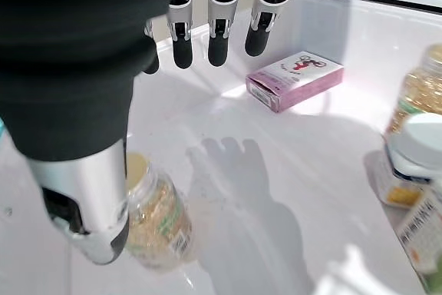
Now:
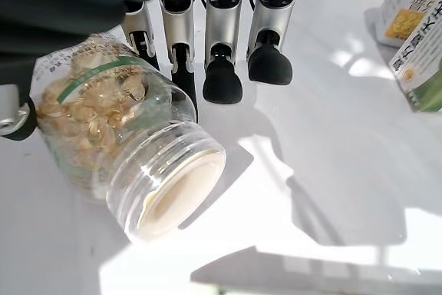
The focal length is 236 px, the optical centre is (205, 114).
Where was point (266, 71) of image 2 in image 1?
moved
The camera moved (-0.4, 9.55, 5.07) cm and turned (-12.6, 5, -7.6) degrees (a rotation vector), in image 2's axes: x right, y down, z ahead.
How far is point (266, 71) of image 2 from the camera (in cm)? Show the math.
In image 1: it moved, so can't triangulate
Estimated depth: about 10.0 cm
